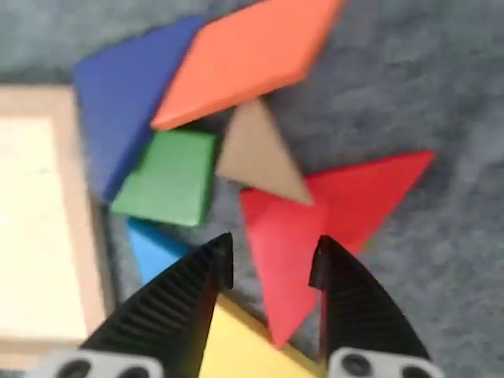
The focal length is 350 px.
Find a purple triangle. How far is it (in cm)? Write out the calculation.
Position in the image: (126, 102)
Edges: (74, 70), (155, 109)
Size in the image = √((155 − 74)² + (109 − 70)²) = 90 px
Physical size ≈ 3.1 cm
Depth = focal length × physical size ÷ size in the image = 350 × 3.1 ÷ 90 = 12.1 cm
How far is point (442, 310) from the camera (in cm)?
14.4
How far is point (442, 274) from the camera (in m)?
0.140
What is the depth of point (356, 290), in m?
0.099
